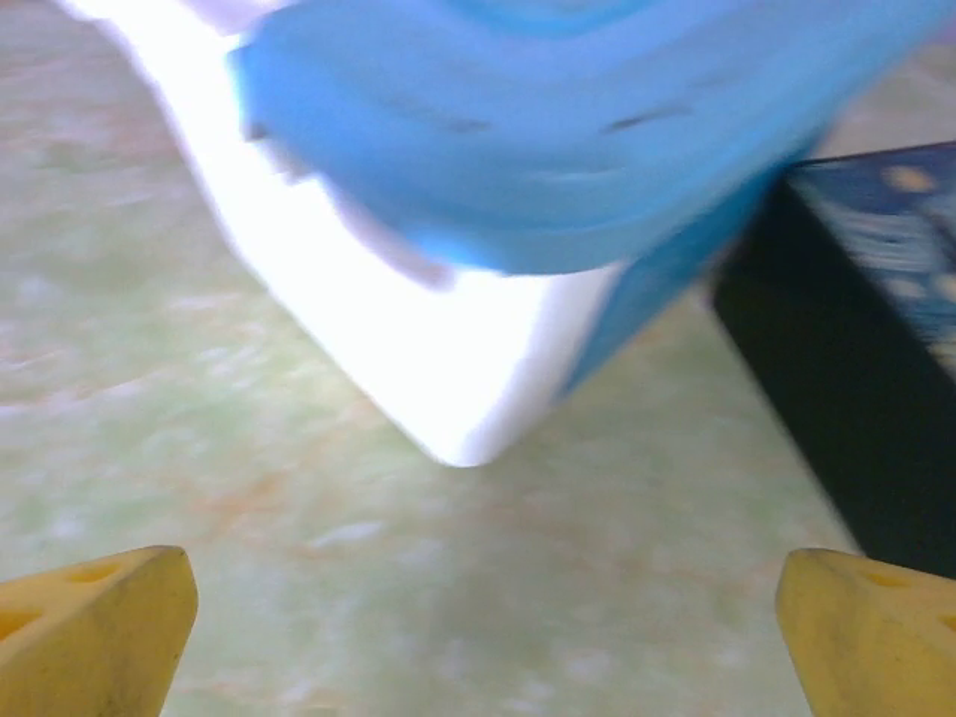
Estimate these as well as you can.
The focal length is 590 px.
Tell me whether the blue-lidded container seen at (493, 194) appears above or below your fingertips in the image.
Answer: Above.
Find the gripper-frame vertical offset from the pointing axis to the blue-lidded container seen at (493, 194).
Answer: 5.2 cm up.
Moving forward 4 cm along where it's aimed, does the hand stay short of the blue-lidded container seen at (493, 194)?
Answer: No.
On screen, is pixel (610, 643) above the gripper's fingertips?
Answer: No.
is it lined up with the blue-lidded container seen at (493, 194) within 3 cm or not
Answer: No.
